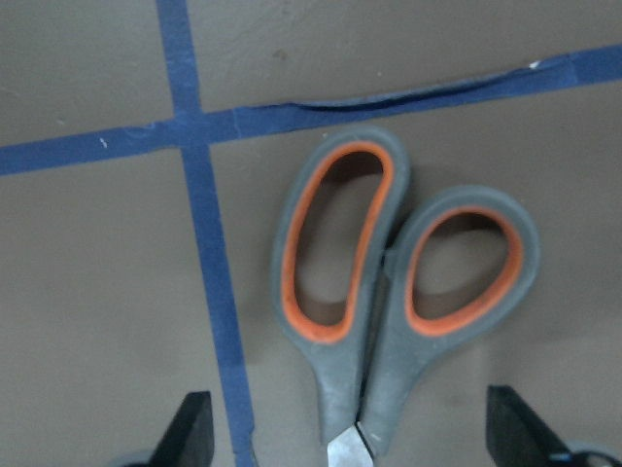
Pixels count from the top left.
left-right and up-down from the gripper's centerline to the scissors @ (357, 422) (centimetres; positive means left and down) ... [-0.3, 0.5]
